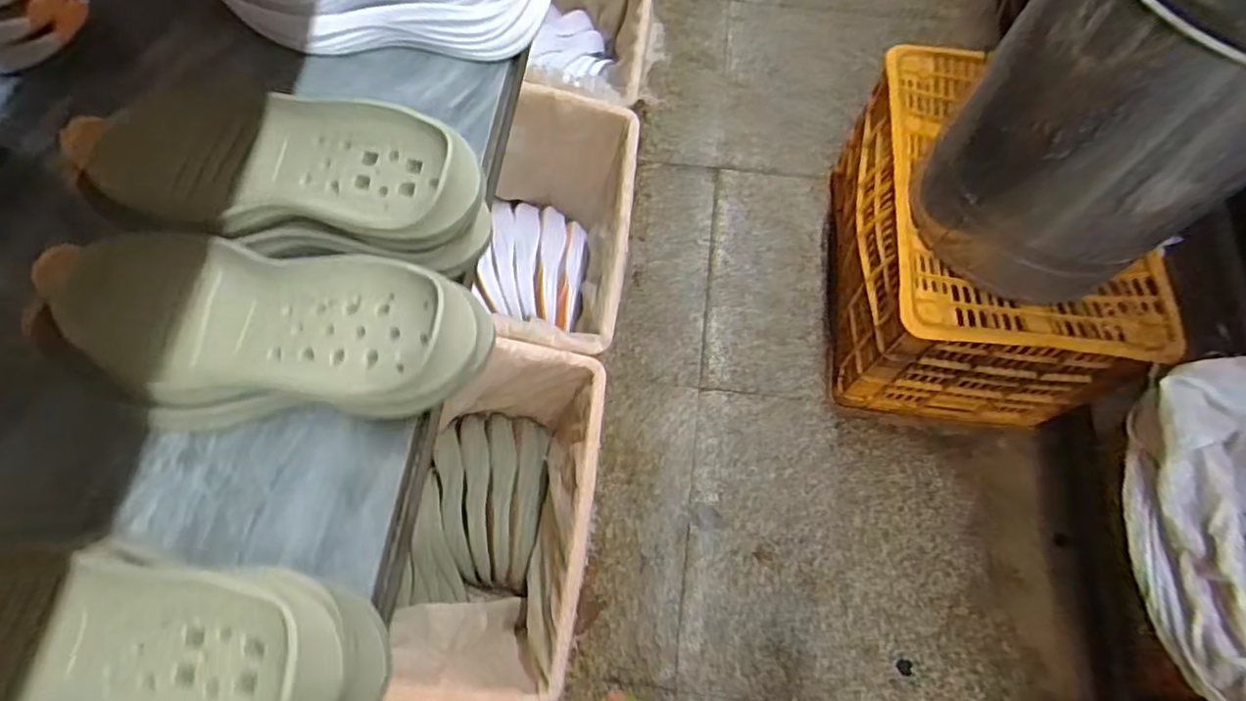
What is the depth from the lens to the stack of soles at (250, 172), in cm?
46.9
